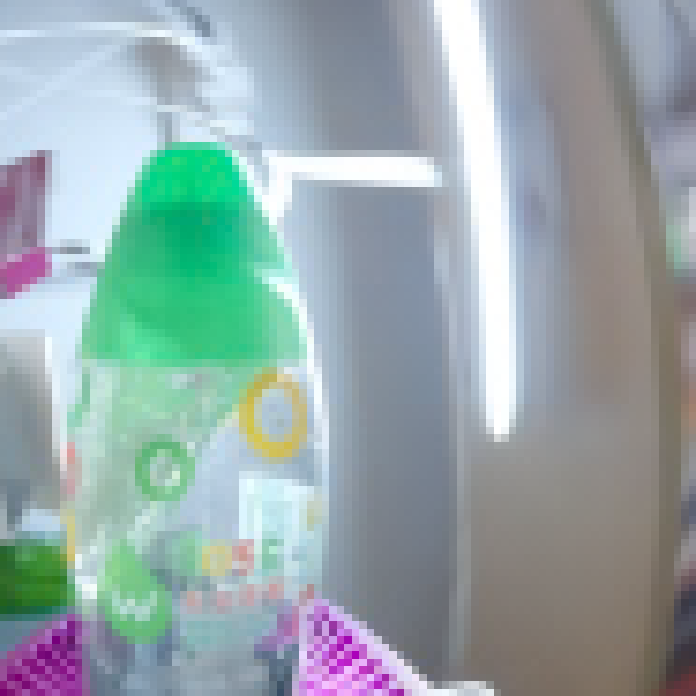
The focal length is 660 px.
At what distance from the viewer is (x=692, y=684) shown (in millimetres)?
325

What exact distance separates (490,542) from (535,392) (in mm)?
131

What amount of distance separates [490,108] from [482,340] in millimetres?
167

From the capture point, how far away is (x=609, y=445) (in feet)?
1.075

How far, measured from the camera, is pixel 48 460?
33.0 cm

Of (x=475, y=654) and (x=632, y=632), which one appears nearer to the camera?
(x=632, y=632)

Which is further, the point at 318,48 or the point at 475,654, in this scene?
the point at 318,48

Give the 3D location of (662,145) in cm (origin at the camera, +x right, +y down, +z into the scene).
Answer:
(18.2, -10.8, 32.2)

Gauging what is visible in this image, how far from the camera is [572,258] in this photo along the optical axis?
34.6 cm

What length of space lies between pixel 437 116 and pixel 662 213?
9.38 inches

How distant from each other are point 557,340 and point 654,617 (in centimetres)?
16.6

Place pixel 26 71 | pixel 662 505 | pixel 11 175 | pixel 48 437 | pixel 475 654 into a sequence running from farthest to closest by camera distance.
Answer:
pixel 26 71 > pixel 475 654 > pixel 11 175 > pixel 48 437 > pixel 662 505

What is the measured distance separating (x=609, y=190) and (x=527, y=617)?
0.907ft

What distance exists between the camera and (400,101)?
0.657m

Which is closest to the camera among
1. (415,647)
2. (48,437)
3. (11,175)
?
(48,437)

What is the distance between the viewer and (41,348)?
0.328 m

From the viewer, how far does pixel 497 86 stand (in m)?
0.374

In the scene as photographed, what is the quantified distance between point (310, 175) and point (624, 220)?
0.184m

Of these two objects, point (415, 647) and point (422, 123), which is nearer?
point (422, 123)

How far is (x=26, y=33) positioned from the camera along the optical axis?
1.761 feet

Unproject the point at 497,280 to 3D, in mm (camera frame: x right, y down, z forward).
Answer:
(85, -37, 361)

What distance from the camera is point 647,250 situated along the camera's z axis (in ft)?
0.952

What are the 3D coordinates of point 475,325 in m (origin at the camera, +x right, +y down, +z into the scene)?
(0.093, -0.016, 0.467)
